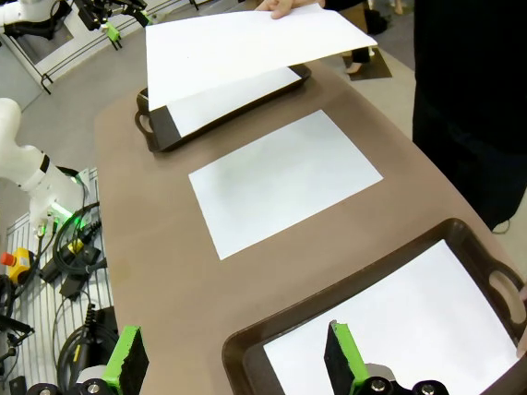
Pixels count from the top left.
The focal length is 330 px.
Prompt: I'd like the real length of the sheet @ (298, 170), please.
Response: 29.1 cm

Prompt: Which one's further back, the tray @ (246, 352) or the sheet @ (298, 170)?
Response: the sheet

